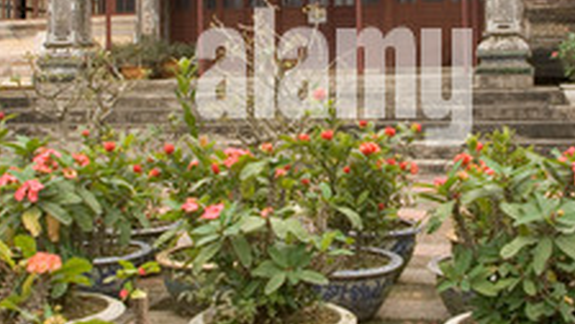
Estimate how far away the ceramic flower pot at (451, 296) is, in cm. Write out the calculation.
Opposite edges: (431, 260), (462, 313)
Physical size: about 32.0 cm
Size in the image = sqrt((462 - 431)^2 + (313 - 260)^2) = 61 px
Focal length: about 910 px
Depth = focal length * physical size / size in the image = 910 * 32.0 / 61 = 477.4 cm
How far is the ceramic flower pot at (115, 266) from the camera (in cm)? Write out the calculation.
Opposite edges: (142, 240), (94, 292)
Physical size: about 36.9 cm
Size in the image = sqrt((142 - 94)^2 + (292 - 240)^2) = 71 px
Depth = focal length * physical size / size in the image = 910 * 36.9 / 71 = 472.9 cm
